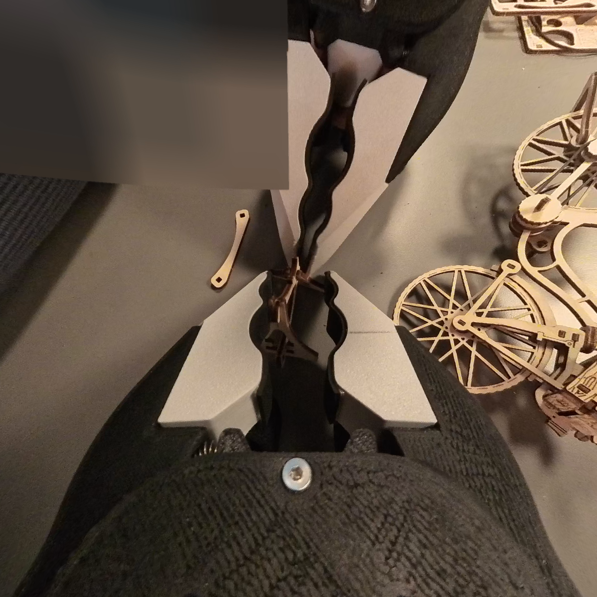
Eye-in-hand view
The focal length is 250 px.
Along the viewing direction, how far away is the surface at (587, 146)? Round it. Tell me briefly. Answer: 13 centimeters from the camera.
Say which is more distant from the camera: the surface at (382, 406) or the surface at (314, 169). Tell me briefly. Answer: The surface at (314, 169) is further away.
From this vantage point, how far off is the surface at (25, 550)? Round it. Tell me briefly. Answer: Somewhere near 12 centimeters.
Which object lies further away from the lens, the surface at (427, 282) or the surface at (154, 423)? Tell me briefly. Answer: the surface at (427, 282)
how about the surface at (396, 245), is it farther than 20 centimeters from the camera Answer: No
